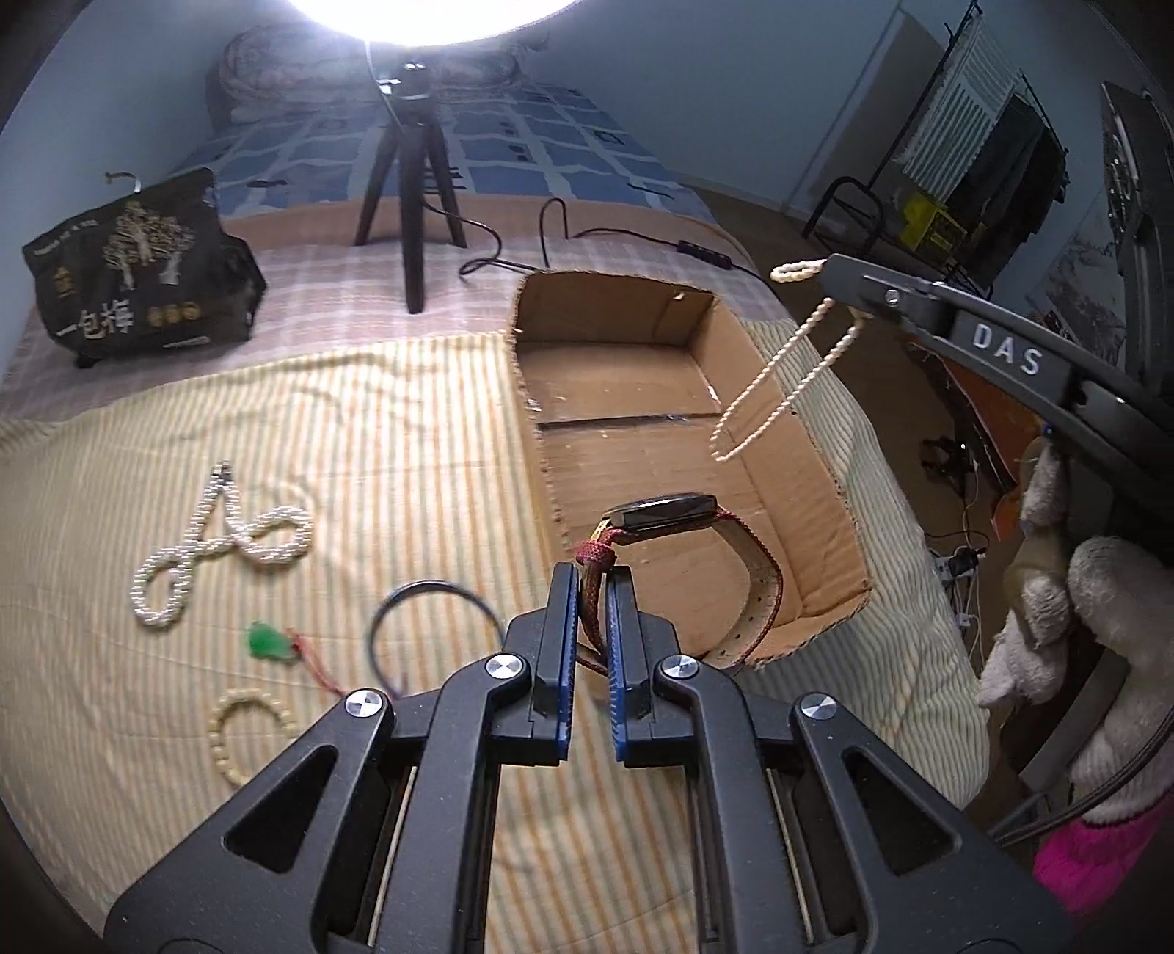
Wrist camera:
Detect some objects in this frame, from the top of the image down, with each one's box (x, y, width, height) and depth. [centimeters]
black tripod: [354, 62, 113, 252]; 25.2 cm
cardboard box: [515, 272, 357, 392]; 32.9 cm
dark bangle bracelet: [365, 580, 140, 119]; 21.6 cm
green pendant: [247, 622, 52, 41]; 17.7 cm

